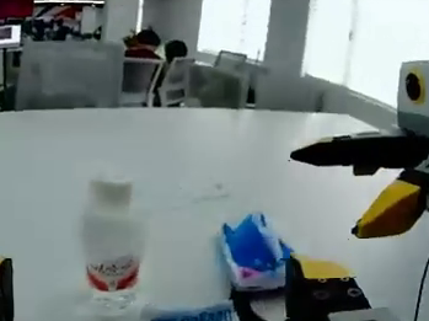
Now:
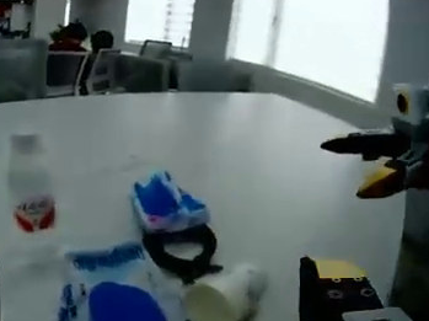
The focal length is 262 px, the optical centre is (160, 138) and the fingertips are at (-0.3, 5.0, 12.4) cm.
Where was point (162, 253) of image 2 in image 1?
[250, 314]
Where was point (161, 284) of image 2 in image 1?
out of view
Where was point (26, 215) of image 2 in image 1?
[102, 276]
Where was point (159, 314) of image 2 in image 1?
out of view
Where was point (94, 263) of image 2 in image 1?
out of view
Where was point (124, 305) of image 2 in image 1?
out of view
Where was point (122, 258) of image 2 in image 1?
[206, 320]
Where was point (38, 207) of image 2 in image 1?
[119, 269]
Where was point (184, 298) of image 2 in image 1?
out of view
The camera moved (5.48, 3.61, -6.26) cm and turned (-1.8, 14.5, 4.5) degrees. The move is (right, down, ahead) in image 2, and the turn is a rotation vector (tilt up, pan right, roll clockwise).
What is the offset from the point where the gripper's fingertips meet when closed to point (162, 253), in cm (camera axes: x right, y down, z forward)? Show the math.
Match in image 1: (250, 314)
Lens distortion: too large to triangulate
Estimated depth ≈ 32.6 cm
Right of the camera ≈ 0.4 cm
Down from the camera ≈ 15.4 cm
Offset = (right, down, depth) − fingertips = (0.4, 15.4, 32.6) − (-0.3, 5.0, 12.4) = (0.7, 10.4, 20.2) cm
Between the fingers? no
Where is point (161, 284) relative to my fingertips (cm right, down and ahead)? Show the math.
Match in image 1: out of view, so can't triangulate
Estimated depth ≈ 27.8 cm
Right of the camera ≈ 0.2 cm
Down from the camera ≈ 17.5 cm
Offset = (right, down, depth) − fingertips = (0.2, 17.5, 27.8) − (-0.3, 5.0, 12.4) = (0.5, 12.5, 15.4) cm
Between the fingers? no
